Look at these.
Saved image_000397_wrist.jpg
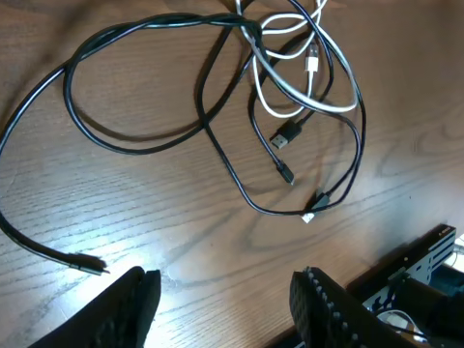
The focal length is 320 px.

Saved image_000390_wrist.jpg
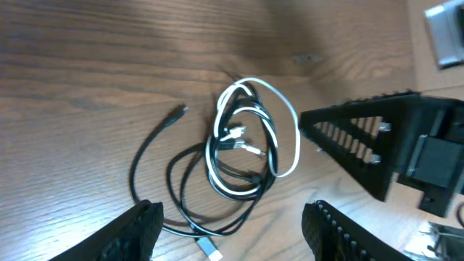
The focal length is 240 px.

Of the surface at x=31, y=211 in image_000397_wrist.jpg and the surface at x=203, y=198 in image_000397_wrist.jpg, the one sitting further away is the surface at x=203, y=198 in image_000397_wrist.jpg.
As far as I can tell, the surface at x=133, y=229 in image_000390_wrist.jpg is 76mm from the camera.
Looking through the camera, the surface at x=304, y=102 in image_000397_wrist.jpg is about 326mm away.
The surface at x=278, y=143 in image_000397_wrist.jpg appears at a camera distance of 325mm.
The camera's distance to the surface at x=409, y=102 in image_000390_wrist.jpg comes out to 125mm.
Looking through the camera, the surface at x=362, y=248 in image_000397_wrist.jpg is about 468mm away.
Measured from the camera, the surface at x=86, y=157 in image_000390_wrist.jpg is 213mm away.
